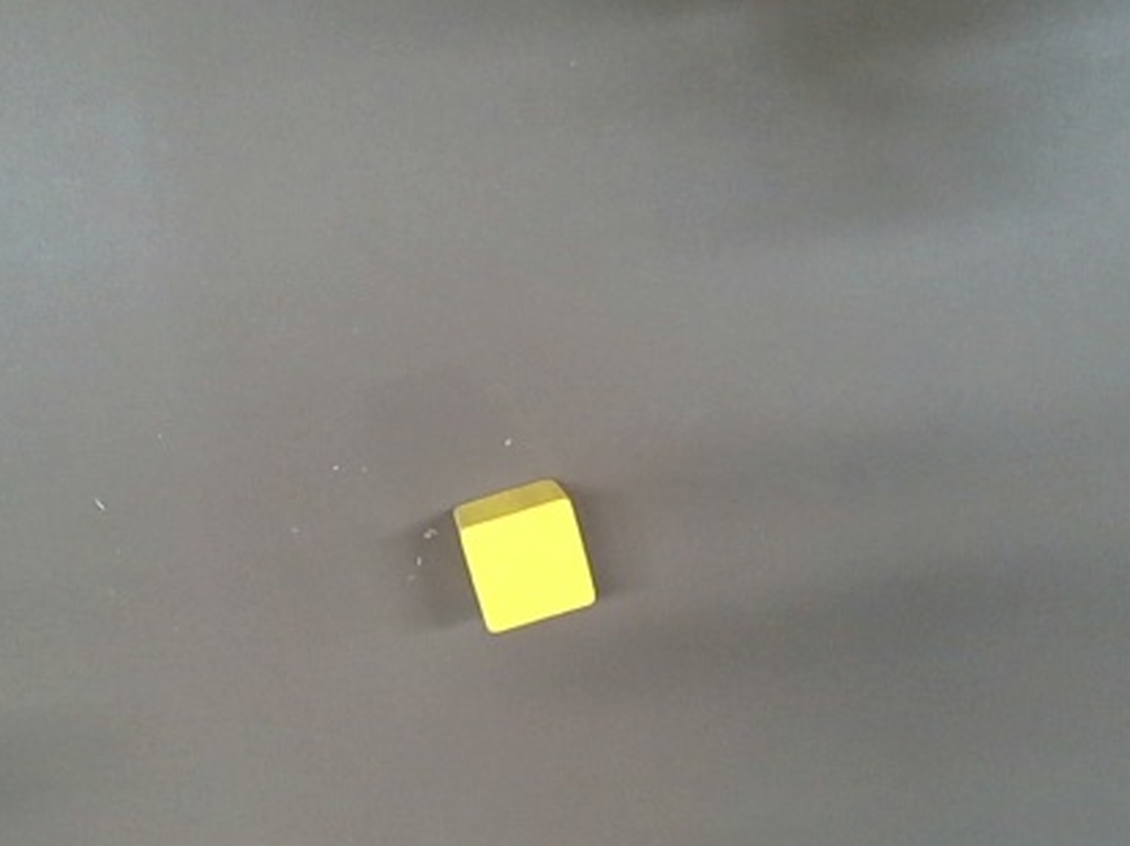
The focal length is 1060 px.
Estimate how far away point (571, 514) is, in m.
0.45
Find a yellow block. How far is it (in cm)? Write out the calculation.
Location: (522, 558)
Edge pixels: (507, 489), (544, 620)
Size in the image = √((544 - 507)² + (620 - 489)²) = 136 px
Physical size ≈ 6.2 cm
Depth = focal length · physical size / size in the image = 1060 · 6.2 / 136 = 48.3 cm
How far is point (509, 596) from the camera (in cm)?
45.5
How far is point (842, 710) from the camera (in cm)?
52.7
